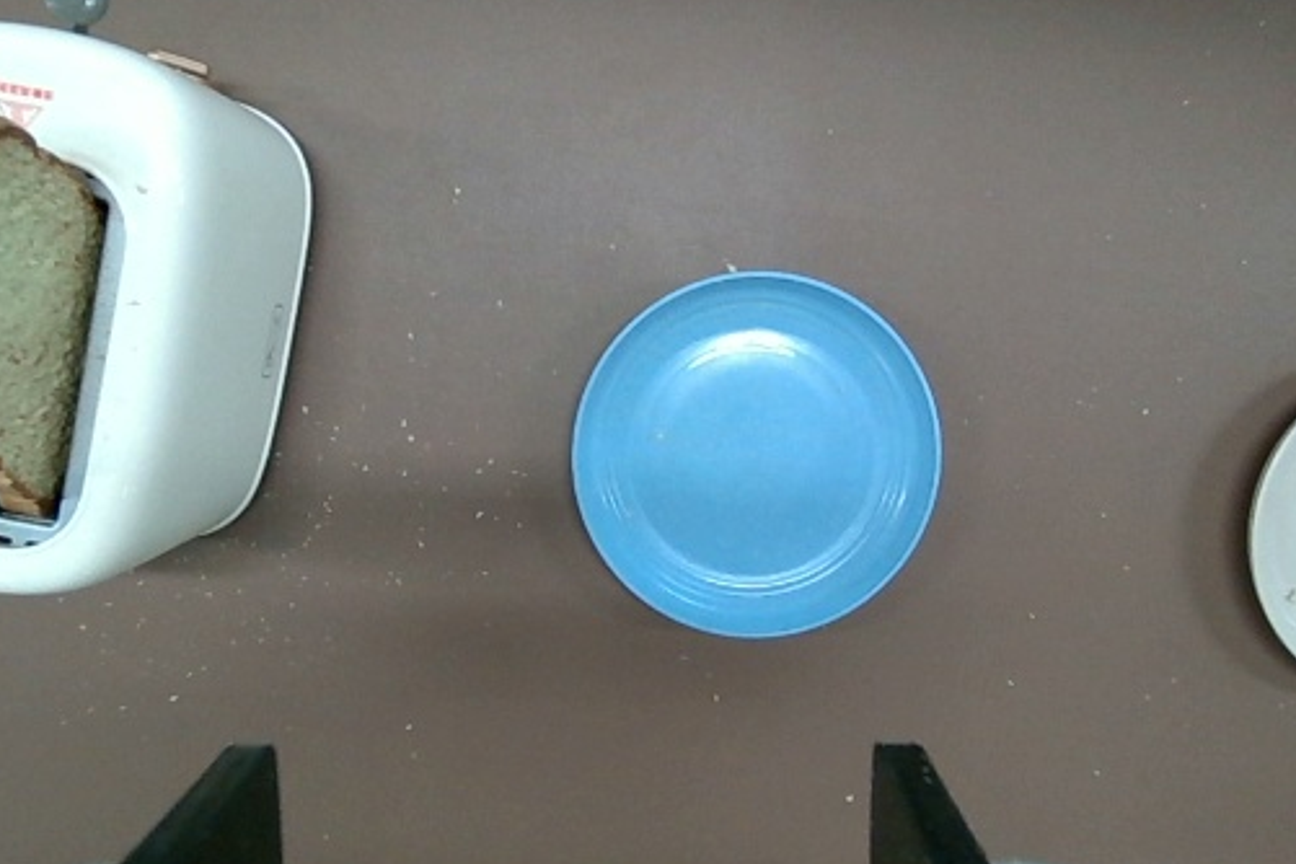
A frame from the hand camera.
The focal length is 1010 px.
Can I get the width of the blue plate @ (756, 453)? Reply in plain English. The blue plate @ (756, 453) is roughly 19.7 centimetres across.
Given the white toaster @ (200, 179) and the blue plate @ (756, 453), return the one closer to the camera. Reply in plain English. Looking at the white toaster @ (200, 179) and the blue plate @ (756, 453), what sits nearer the lens is the white toaster.
